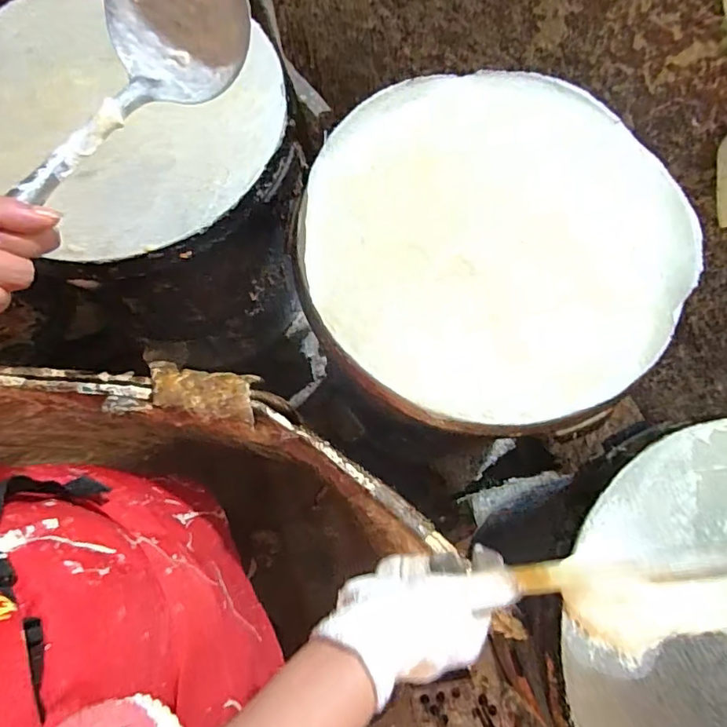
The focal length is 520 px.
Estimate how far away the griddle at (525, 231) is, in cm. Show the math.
Endpoints: (298, 252), (702, 252)
Physical size ≈ 40.4 cm
Apparent size = 702 - 298 = 404 px
Distance = focal length × physical size / apparent size = 520 × 40.4 / 404 = 52.0 cm
